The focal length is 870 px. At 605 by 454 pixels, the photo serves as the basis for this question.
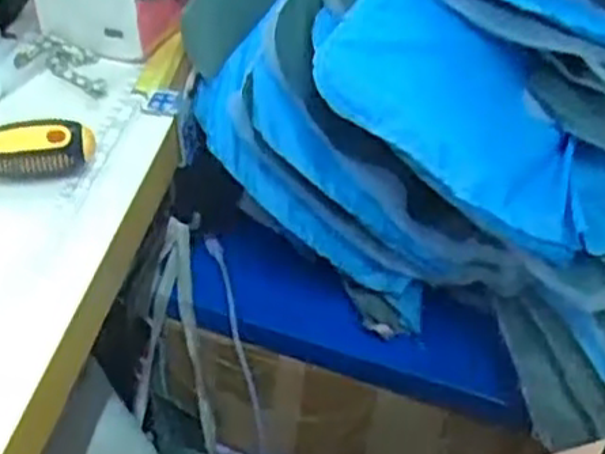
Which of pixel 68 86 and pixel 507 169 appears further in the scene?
pixel 68 86

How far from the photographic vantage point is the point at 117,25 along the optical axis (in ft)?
2.07

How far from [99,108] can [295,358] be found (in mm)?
240

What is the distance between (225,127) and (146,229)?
11.0 centimetres

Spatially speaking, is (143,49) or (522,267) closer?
(522,267)

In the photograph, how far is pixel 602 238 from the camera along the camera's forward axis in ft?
1.78

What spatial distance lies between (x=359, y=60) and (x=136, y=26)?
0.578 feet

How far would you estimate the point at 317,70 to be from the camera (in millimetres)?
519

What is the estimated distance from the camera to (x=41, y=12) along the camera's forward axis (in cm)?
65.8

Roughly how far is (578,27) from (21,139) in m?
0.36

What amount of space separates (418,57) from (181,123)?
16.5 centimetres

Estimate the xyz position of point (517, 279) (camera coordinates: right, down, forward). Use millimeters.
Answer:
(133, 32, 564)

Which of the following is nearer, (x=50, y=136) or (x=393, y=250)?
(x=50, y=136)

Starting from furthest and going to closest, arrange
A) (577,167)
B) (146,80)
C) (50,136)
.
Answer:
(146,80) > (577,167) > (50,136)

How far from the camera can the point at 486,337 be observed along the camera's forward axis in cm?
64.3

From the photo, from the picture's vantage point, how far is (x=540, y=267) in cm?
54.1

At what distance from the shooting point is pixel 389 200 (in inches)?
23.99

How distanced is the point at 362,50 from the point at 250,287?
0.21 m

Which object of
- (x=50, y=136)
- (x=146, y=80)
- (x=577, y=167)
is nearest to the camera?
(x=50, y=136)

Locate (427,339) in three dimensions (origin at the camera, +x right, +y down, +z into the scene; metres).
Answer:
(0.089, 0.080, 0.644)

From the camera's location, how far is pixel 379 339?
25.73 inches

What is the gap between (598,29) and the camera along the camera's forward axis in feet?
1.87

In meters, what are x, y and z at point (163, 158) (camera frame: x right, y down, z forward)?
(-0.097, -0.048, 0.606)
